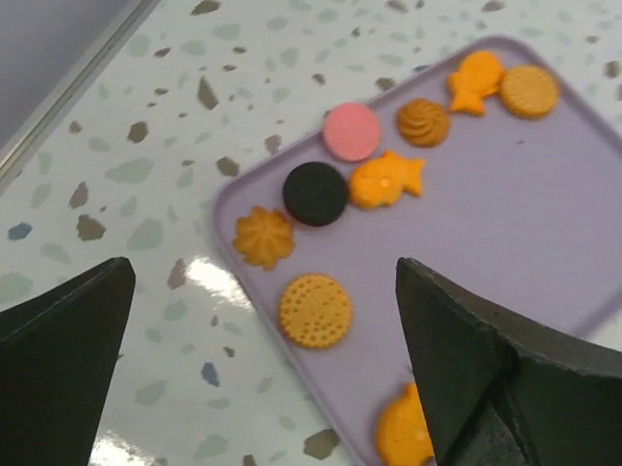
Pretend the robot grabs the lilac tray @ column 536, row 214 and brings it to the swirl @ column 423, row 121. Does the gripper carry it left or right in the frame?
left

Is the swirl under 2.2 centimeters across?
no

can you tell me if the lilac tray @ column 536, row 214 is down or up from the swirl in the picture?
down

